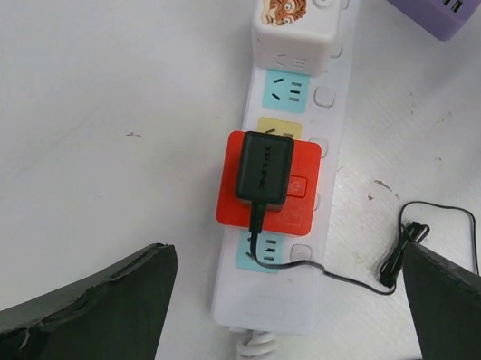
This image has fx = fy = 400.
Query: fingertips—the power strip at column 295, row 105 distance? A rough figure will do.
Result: About 17 cm
